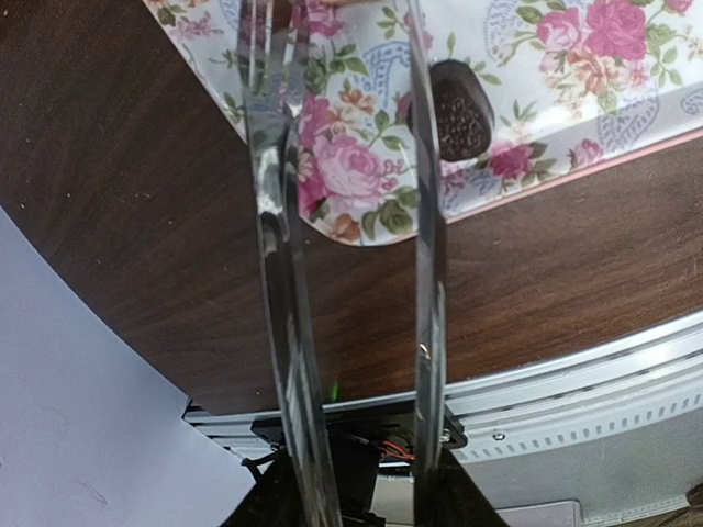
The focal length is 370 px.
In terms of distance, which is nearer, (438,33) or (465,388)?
(438,33)

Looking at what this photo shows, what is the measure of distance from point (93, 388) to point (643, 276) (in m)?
0.45

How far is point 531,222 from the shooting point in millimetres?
148

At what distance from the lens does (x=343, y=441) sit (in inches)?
10.69

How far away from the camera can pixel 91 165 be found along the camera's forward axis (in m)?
0.17

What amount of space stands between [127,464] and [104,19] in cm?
40.5

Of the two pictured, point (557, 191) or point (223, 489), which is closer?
point (557, 191)

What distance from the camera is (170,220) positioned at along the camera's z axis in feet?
0.62

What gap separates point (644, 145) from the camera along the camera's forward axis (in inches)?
3.76

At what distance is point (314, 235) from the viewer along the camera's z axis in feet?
0.58

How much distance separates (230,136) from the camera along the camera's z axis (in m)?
0.15

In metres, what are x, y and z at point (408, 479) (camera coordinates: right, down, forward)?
(0.050, 0.222, 0.356)

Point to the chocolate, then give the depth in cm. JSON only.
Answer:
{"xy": [457, 110], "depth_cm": 10.6}

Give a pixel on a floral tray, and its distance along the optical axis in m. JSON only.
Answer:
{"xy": [363, 176], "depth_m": 0.145}

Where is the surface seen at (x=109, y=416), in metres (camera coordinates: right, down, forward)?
(-0.262, 0.148, 0.304)

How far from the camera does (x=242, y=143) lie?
151 millimetres

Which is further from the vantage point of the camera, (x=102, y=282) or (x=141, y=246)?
(x=102, y=282)

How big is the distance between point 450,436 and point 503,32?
0.27 meters

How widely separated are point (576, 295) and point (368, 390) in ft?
0.51
